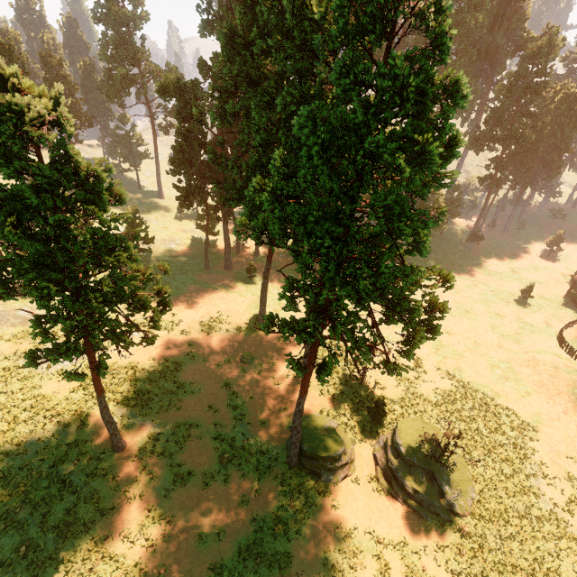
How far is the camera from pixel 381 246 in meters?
14.1

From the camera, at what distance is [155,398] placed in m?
26.8

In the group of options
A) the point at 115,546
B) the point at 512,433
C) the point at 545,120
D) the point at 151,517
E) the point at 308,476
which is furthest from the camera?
the point at 545,120

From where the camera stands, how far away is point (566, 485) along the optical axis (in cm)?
2386

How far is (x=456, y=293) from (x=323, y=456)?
132 ft

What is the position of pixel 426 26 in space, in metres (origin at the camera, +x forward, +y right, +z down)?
(9.62, 4.62, -8.74)

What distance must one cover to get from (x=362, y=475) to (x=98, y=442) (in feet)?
69.9

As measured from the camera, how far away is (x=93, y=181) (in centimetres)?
1347

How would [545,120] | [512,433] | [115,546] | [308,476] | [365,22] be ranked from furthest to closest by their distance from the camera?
1. [545,120]
2. [512,433]
3. [308,476]
4. [115,546]
5. [365,22]

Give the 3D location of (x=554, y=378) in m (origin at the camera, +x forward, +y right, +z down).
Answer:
(32.69, 30.18, 10.16)

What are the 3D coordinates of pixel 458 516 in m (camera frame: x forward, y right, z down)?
(21.69, 12.78, 17.11)

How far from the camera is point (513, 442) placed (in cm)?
2689

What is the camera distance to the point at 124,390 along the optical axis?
2670cm

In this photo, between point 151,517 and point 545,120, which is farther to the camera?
point 545,120

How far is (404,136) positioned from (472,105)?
71.7 metres

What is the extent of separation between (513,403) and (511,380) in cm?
363

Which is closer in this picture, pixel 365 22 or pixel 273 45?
pixel 365 22

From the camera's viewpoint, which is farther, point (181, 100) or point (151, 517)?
point (181, 100)

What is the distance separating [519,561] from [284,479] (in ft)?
55.2

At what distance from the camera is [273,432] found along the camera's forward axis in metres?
26.3

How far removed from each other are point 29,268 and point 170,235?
4600 centimetres

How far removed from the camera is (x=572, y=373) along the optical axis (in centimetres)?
3331

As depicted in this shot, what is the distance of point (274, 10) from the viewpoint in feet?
51.5
